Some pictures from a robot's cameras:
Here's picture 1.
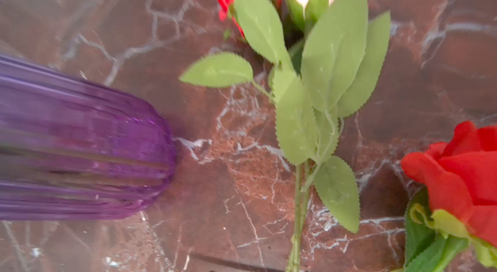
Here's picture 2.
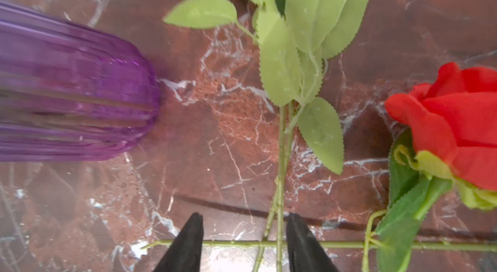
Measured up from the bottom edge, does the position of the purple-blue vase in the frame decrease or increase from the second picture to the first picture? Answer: Decrease
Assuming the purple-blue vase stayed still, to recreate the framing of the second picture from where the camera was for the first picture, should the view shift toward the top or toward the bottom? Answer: Toward the bottom
